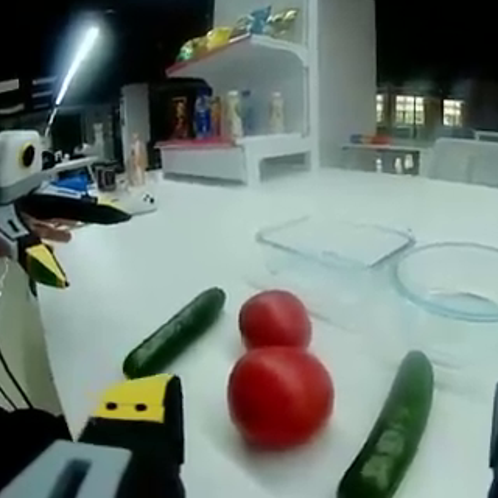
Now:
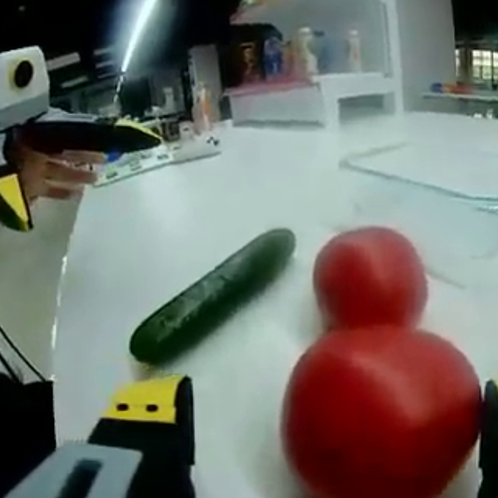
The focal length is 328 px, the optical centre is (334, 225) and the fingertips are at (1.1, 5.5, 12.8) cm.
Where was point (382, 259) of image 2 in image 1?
[282, 311]
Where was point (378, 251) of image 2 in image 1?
[280, 306]
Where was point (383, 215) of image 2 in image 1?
[285, 276]
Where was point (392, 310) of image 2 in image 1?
[287, 340]
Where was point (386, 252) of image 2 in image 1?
[285, 307]
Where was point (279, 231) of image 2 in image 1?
[213, 290]
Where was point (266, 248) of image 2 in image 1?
[206, 304]
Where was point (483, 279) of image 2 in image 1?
[354, 321]
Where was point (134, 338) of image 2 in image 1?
[126, 363]
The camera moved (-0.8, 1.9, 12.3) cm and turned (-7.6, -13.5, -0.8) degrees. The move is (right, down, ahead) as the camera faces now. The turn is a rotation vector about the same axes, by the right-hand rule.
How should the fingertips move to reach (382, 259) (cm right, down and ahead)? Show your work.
In image 1: (282, 311)
Lens distortion: too large to triangulate
Depth by eye: about 17.0 cm
Right of the camera = (x - centre x) * depth / focal length = (382 - 334) * 17.0 / 328 = 2.5 cm
Down from the camera = (y - centre y) * depth / focal length = (259 - 225) * 17.0 / 328 = 1.8 cm
Offset = (right, down, depth) - fingertips = (2.5, 1.8, 17.0) - (1.1, 5.5, 12.8) = (1.4, -3.7, 4.2) cm
Would closing now pinch that exact spot? no
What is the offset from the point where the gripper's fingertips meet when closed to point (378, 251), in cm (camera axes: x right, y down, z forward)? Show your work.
In image 1: (280, 306)
Lens distortion: too large to triangulate
Depth by eye: about 17.3 cm
Right of the camera = (x - centre x) * depth / focal length = (378 - 334) * 17.3 / 328 = 2.3 cm
Down from the camera = (y - centre y) * depth / focal length = (251 - 225) * 17.3 / 328 = 1.4 cm
Offset = (right, down, depth) - fingertips = (2.3, 1.4, 17.3) - (1.1, 5.5, 12.8) = (1.2, -4.1, 4.5) cm
Would closing now pinch that exact spot? no
